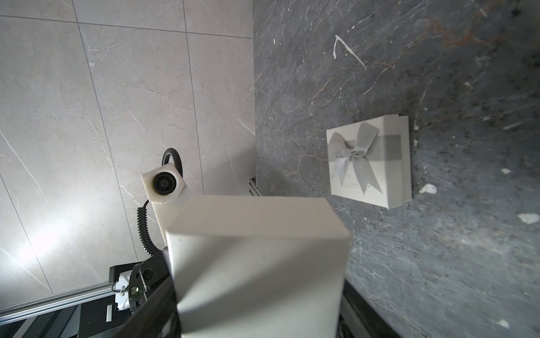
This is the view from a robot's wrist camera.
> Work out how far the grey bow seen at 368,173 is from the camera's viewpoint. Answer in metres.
0.176
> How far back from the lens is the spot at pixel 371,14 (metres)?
0.191
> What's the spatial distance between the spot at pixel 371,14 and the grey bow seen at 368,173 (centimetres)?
15.1
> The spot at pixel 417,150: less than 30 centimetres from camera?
yes
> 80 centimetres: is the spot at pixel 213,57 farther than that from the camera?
no
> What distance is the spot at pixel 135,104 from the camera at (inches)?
21.9
